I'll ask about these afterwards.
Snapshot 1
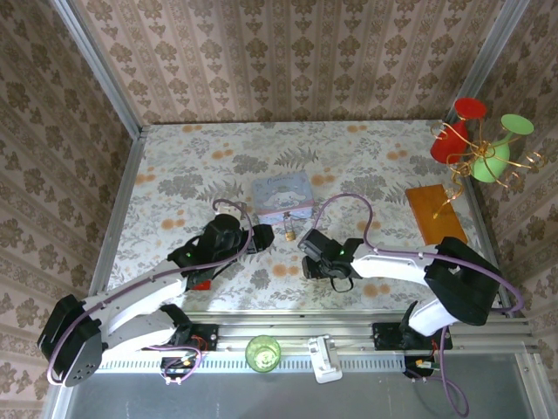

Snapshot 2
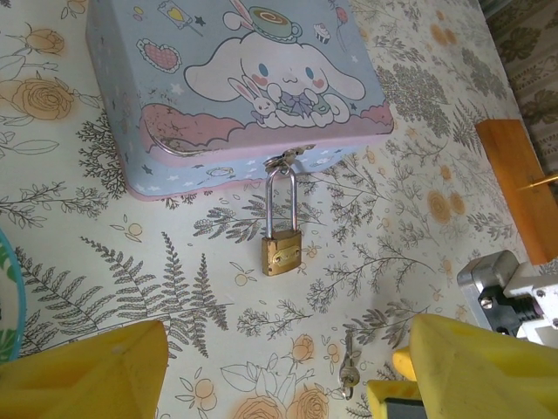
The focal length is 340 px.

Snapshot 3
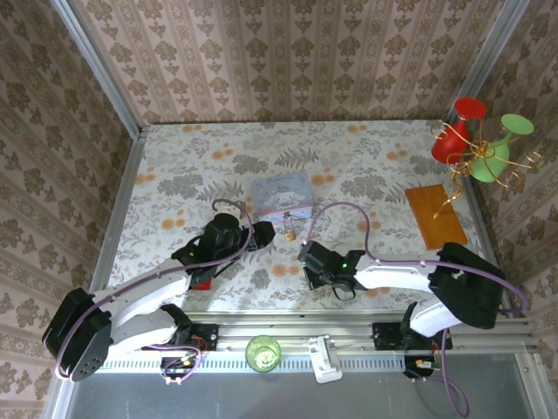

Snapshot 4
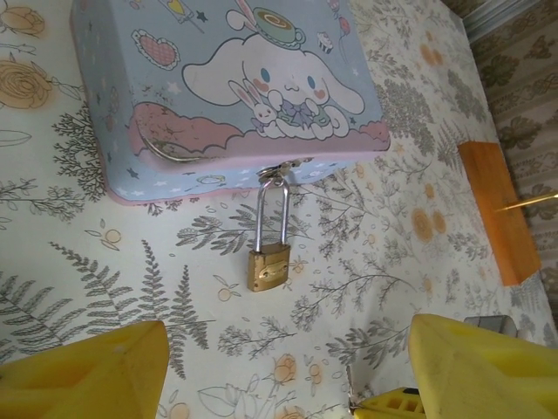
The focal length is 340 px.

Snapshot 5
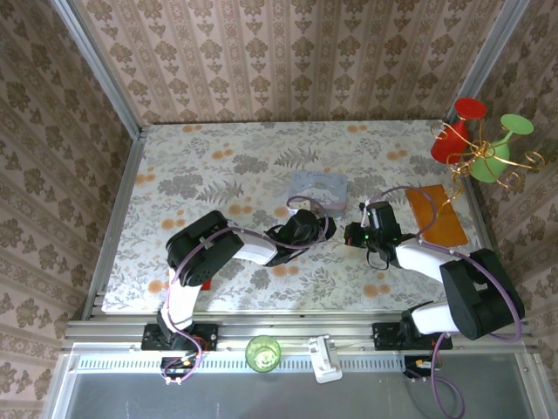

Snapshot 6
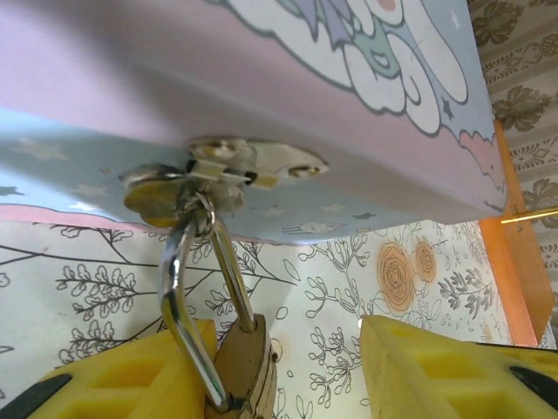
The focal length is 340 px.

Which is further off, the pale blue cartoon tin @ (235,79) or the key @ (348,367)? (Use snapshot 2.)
the key
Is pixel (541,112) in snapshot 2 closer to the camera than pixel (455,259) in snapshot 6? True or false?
false
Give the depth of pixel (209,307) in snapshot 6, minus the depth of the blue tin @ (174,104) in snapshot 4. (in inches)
-1.3 in
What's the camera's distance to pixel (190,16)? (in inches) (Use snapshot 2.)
approximately 6.8 in
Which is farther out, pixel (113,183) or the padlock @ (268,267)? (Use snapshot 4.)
the padlock @ (268,267)
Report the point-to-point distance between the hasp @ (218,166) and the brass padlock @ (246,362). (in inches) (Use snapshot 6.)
approximately 2.0 in
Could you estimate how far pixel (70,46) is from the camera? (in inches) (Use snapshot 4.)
approximately 7.6 in
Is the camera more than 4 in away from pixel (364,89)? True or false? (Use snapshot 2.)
true
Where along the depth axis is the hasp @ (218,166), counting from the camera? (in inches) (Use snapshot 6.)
approximately 2.0 in
